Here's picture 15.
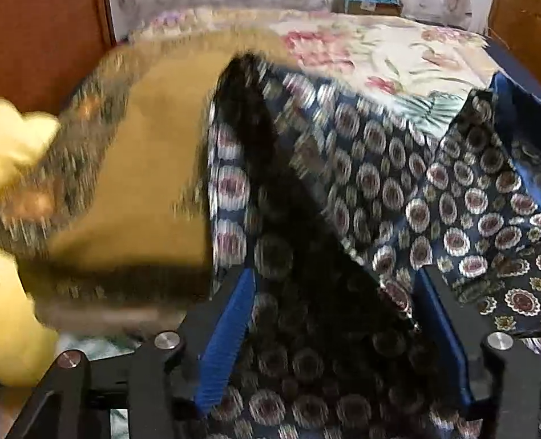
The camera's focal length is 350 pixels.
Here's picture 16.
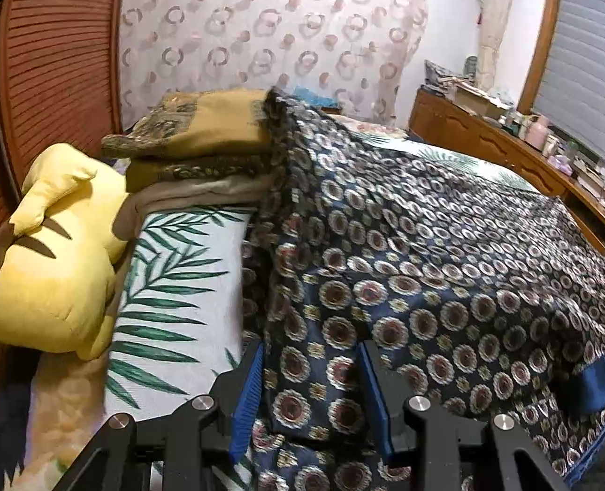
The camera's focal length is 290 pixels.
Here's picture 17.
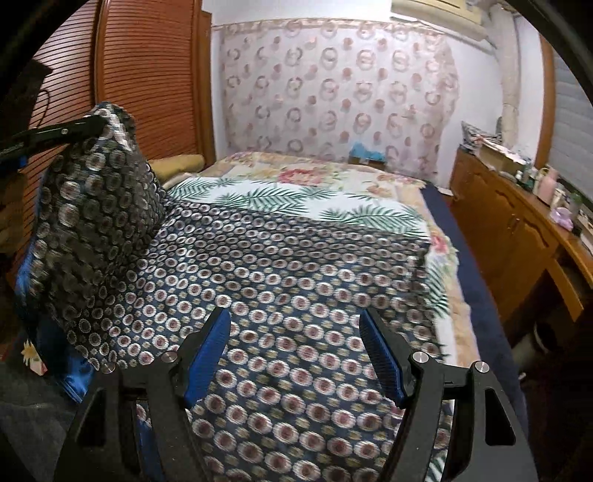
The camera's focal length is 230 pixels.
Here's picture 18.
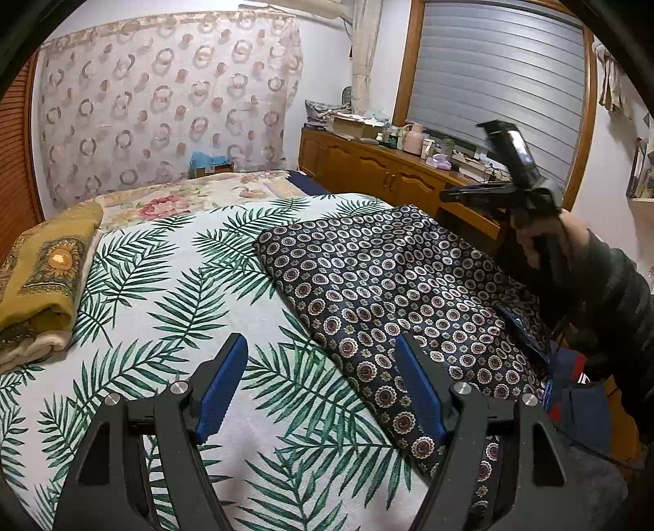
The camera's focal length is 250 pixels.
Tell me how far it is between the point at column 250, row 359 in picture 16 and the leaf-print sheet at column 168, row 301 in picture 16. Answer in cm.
They're about 7.2 cm apart.
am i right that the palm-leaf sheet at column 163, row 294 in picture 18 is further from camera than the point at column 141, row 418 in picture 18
Yes.
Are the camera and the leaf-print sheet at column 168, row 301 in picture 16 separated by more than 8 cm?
Yes.
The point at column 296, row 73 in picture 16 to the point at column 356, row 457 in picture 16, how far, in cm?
Somewhere around 214.0 cm.
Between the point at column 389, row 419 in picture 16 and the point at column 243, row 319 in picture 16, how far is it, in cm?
Close to 9.4 cm.
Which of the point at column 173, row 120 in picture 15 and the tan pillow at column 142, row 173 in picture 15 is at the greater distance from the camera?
The point at column 173, row 120 in picture 15 lies farther out.
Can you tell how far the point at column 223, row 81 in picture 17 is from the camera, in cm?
The point at column 223, row 81 in picture 17 sits about 173.7 cm away.
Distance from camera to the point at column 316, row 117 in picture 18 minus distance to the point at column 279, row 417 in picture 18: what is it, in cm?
174.6 cm farther.
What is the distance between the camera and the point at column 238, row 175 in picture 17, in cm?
Roughly 119.8 cm.
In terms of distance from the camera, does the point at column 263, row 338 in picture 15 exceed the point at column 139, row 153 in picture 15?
No.
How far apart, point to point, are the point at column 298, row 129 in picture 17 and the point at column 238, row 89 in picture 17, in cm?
Best guess: 74.6 cm.
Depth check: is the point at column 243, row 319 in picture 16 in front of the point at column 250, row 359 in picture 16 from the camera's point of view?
No.
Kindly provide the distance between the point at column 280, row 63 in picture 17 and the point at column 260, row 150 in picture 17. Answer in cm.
Best guess: 92.0 cm.
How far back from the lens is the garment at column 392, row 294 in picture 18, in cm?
About 25.0 cm.
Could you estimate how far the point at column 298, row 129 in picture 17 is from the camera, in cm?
The camera is 190.0 cm from the point at column 298, row 129 in picture 17.
